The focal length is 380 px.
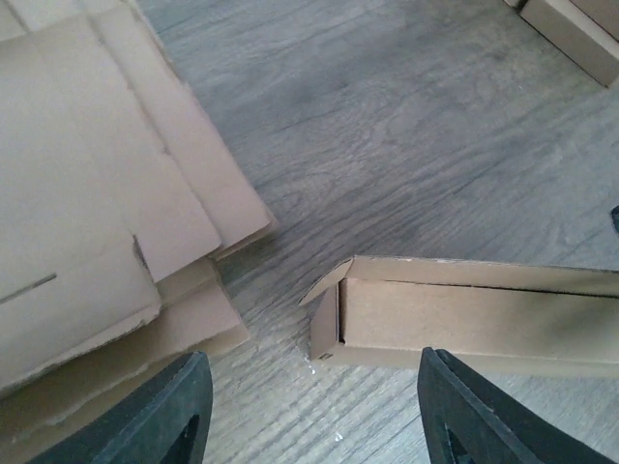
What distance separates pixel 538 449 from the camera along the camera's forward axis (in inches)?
2.02

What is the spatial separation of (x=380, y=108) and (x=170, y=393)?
36.2cm

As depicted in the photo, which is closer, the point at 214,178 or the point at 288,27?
the point at 214,178

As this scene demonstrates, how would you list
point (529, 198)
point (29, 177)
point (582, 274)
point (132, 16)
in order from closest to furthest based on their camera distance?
point (582, 274)
point (29, 177)
point (529, 198)
point (132, 16)

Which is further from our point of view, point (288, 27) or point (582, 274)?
point (288, 27)

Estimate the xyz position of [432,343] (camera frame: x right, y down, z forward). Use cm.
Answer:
(5.1, 4.7, 16.3)

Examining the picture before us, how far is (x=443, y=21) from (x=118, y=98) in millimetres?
368

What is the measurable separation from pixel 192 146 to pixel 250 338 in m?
0.175

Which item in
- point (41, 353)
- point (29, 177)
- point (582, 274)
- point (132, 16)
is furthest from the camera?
point (132, 16)

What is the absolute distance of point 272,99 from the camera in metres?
0.375

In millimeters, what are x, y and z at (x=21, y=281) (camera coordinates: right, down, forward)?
(-217, 35, 279)

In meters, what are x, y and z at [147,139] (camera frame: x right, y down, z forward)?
(-0.146, -0.084, 0.332)

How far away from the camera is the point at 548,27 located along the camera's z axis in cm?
43.5

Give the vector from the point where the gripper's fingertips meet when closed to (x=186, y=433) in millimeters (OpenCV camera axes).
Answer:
(-28, 8, -15)

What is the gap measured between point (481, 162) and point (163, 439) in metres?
0.370

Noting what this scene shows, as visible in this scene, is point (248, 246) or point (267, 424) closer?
point (267, 424)

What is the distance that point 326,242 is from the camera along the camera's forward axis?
0.320m

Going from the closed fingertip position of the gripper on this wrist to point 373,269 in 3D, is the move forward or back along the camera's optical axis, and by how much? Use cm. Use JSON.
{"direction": "forward", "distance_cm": 6.4}

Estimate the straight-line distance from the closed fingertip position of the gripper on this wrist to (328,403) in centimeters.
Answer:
19.6

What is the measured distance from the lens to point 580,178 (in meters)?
0.369

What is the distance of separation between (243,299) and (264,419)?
8.7cm

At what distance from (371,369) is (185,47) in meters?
0.363

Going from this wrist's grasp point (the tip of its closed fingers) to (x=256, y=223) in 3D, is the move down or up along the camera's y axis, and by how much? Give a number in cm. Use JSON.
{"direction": "up", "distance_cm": 4.4}

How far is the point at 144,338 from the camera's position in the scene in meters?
0.251

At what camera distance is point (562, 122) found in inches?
15.60

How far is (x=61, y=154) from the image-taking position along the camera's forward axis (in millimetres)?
322

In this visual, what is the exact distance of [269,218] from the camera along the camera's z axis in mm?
294
